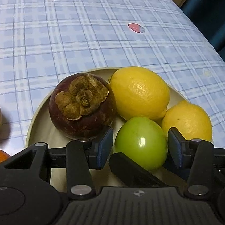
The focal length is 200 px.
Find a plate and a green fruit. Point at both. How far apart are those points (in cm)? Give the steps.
Plate: at (36, 122), depth ≈ 15.3 cm
Green fruit: at (140, 142), depth ≈ 15.3 cm
Difference in the image plane ≈ 9.0 cm
Depth difference = 15.3 - 15.3 = 0.0 cm
Total distance = sqrt(difference in the image plane^2 + depth difference^2) = sqrt(9.0^2 + 0.0^2) = 9.0 cm
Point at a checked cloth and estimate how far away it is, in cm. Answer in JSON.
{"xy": [62, 32], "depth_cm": 26.0}
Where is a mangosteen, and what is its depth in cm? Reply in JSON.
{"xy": [81, 106], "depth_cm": 14.7}
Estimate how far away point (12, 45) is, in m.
0.21
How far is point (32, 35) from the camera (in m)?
0.23
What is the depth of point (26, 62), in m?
0.21
